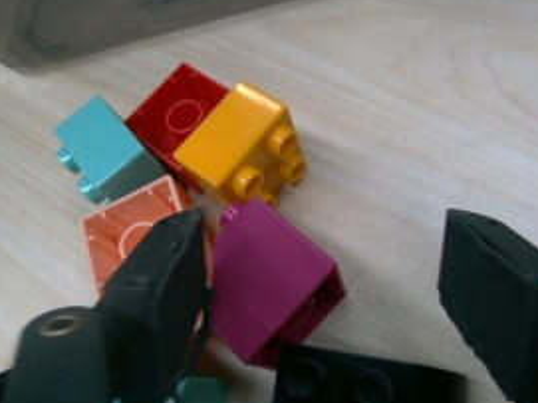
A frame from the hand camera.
The yellow brick at (239, 139): how wide?
1.3 inches
how far away is the dark brick at (364, 394) from the camera in this shot
3.9 inches
In the real world, how wide is the light teal brick at (100, 151)?
0.8 inches
Which one is more distant from the lens: the purple brick at (272, 278) or the red brick at (175, 112)?
the red brick
Quick one: depth of the yellow brick at (239, 139)?
4.9 inches
distance from the light teal brick at (100, 151) to the dark brick at (364, 394)?
4.0 inches
